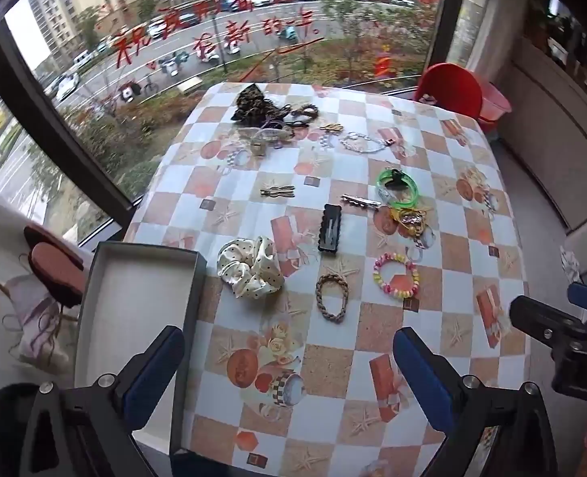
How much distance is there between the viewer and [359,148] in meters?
0.45

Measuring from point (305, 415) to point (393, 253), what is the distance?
258 millimetres

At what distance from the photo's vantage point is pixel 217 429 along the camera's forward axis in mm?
245

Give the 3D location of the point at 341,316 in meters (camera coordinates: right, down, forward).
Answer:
(0.064, 0.102, 0.311)

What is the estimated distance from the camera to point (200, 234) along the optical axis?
0.37 m

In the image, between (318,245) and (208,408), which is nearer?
(208,408)

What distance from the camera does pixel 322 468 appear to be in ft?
0.71

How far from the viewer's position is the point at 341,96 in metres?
0.53

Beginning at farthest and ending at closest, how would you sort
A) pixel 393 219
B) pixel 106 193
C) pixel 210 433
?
1. pixel 106 193
2. pixel 393 219
3. pixel 210 433

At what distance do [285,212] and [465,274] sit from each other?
12.17 inches

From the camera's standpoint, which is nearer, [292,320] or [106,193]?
[292,320]

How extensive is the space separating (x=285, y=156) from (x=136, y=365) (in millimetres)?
420

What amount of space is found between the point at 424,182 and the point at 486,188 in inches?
6.34

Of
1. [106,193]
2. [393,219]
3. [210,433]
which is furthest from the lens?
[106,193]

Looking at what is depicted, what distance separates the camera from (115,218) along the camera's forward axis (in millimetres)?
777

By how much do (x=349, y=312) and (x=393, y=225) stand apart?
15.5 cm

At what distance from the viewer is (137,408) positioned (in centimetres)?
5.8

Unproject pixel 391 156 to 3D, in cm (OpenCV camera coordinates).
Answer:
(18.9, -16.1, 43.6)

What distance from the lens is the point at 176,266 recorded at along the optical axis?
34.4 centimetres

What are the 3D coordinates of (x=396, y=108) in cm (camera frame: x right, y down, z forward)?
(25.0, -32.0, 51.1)

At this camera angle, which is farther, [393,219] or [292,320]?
[393,219]

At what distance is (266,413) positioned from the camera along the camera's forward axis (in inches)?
10.15

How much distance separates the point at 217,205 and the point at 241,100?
24.7cm
